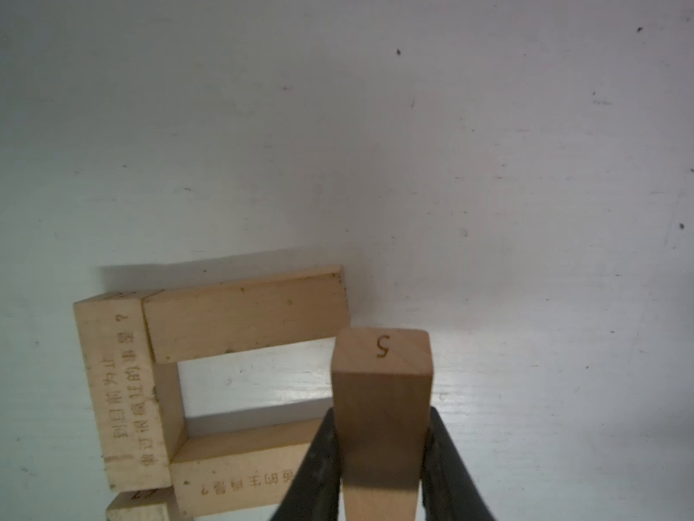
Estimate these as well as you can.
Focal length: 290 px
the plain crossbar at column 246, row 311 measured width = 1.0 inches
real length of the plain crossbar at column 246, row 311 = 3.0 inches
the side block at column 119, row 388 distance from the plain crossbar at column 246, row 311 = 2.2 inches
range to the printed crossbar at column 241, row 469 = 4.8 inches
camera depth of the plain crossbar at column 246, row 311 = 4.4 inches
